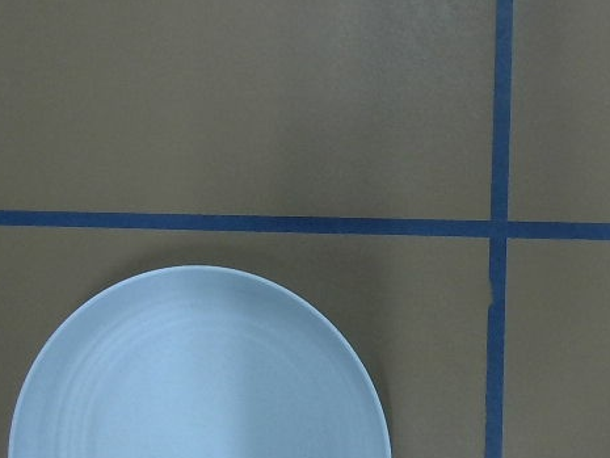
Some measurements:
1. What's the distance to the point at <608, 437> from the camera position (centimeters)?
33.9 cm
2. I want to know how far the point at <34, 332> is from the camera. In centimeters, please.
40.6 cm
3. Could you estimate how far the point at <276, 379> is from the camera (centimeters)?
37.2 cm
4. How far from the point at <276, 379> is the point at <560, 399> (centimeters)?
17.0 cm
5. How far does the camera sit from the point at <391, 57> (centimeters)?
38.0 cm
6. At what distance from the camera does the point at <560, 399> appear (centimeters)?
34.5 cm
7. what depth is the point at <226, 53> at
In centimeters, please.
39.9 cm
